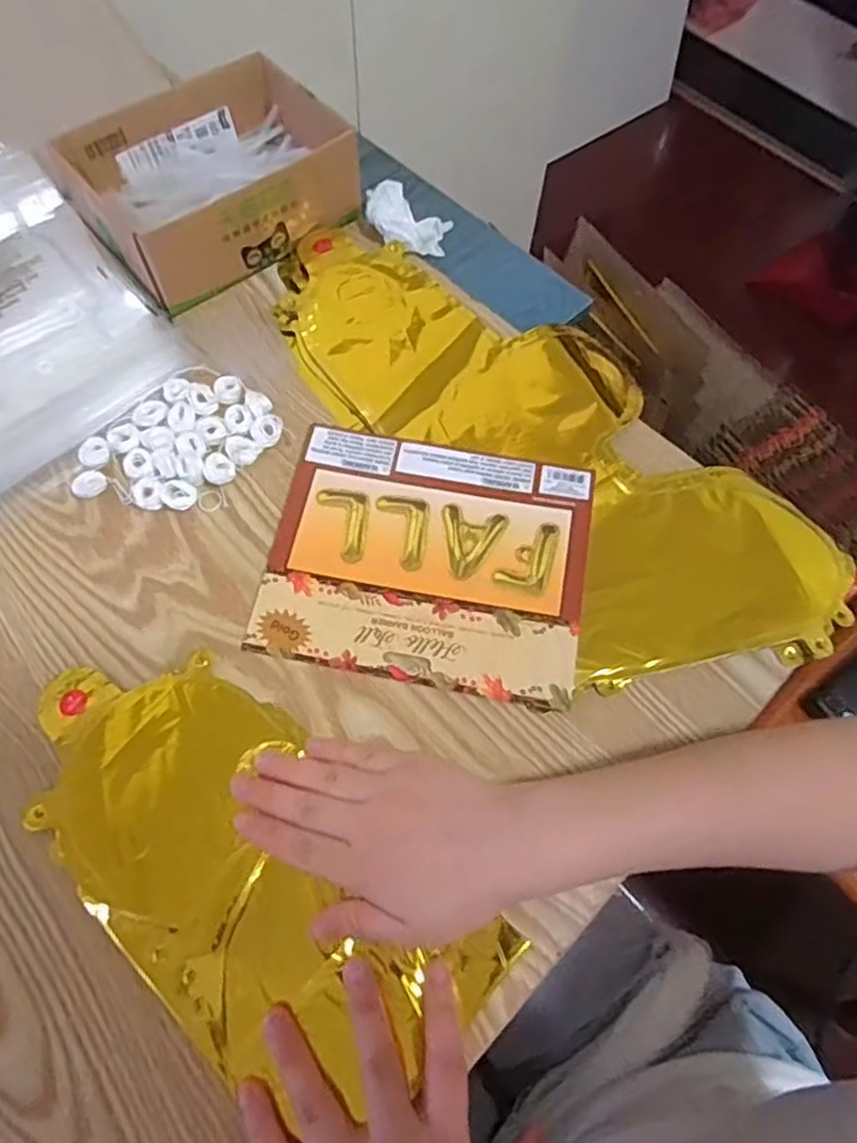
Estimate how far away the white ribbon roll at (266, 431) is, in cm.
46.3
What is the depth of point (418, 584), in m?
0.42
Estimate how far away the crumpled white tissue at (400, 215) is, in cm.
56.0
